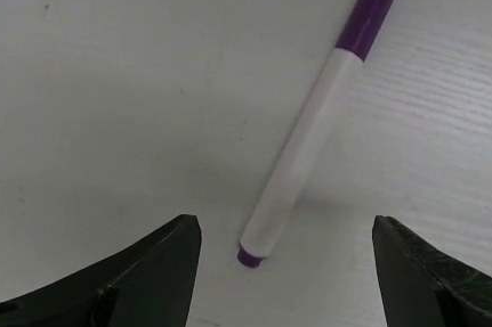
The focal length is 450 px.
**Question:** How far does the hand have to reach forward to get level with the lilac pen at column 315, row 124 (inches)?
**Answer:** Estimated 1.8 inches.

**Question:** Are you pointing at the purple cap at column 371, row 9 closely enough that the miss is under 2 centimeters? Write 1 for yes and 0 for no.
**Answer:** 0

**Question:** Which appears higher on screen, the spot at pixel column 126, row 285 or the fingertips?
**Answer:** In the picture, the fingertips appear higher than the spot at pixel column 126, row 285.

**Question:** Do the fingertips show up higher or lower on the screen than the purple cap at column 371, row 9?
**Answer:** The fingertips are lower in the frame.

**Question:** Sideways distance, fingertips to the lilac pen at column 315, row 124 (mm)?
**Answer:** 11 millimeters to the right to line up with the lilac pen at column 315, row 124.

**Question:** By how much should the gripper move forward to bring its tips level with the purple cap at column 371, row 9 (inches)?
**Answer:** Looks like 2.7 inches.

